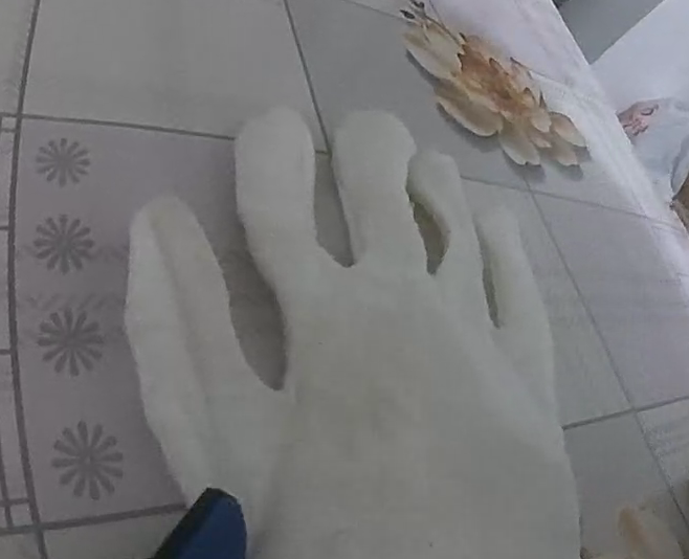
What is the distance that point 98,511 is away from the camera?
0.363ft

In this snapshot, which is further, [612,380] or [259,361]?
[612,380]

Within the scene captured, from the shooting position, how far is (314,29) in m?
0.243

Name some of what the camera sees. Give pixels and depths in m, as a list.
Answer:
- glove (382, 422): 0.146 m

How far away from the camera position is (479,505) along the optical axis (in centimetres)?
14.3

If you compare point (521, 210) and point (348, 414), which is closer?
point (348, 414)

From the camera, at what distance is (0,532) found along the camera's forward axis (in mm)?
99

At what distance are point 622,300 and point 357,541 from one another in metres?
0.178

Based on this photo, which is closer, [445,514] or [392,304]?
[445,514]

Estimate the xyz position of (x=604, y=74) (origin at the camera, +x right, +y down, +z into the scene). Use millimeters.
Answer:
(589, -495, 1380)

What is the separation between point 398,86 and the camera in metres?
0.252

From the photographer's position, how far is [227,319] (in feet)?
0.464

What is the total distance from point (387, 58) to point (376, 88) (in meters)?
0.027

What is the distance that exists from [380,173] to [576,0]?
55.19 inches

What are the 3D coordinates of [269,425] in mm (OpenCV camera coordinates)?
(-16, 30, 133)

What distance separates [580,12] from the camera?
52.75 inches

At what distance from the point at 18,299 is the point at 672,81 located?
1686 mm

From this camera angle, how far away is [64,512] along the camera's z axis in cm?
10.7
